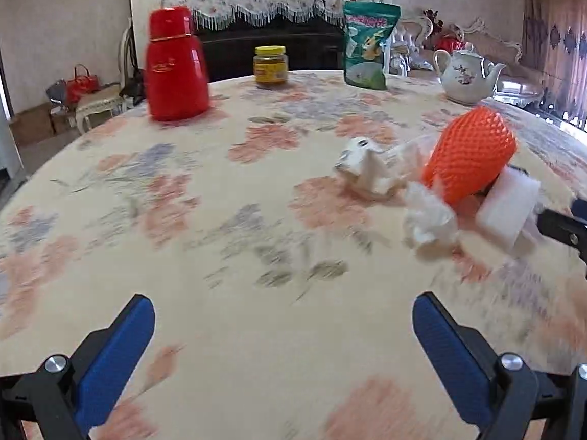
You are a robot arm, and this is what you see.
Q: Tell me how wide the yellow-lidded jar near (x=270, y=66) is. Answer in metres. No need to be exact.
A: About 0.09m.
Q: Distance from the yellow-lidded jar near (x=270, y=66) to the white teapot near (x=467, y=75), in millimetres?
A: About 516mm.
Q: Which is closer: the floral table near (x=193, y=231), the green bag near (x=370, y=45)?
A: The floral table.
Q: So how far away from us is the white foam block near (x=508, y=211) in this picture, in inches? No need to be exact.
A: About 11in.
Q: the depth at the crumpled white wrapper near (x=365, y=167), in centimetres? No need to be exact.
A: About 34cm.
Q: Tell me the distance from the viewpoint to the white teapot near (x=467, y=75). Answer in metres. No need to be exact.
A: About 0.67m.
